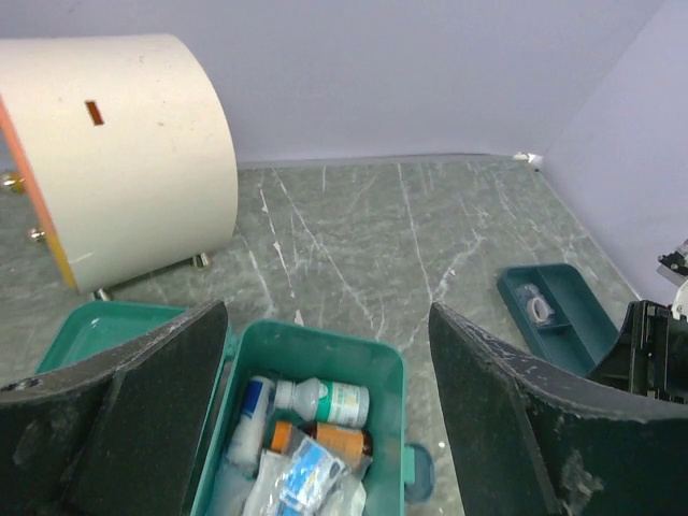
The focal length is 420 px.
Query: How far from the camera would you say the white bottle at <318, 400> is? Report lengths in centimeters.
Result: 43.7 cm.
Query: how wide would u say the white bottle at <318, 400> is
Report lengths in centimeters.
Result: 4.0 cm.
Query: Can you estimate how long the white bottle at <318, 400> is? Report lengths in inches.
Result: 3.9 in.
